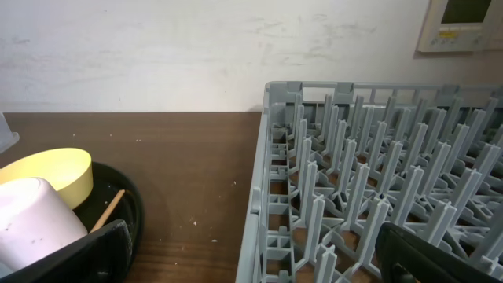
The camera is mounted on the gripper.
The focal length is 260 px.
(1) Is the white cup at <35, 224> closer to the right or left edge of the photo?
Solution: Left.
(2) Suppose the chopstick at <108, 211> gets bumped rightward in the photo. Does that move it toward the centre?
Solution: Yes.
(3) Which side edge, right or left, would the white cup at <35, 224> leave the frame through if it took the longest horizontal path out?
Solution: Right.
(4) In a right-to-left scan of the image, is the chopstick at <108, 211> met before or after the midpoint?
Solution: After.
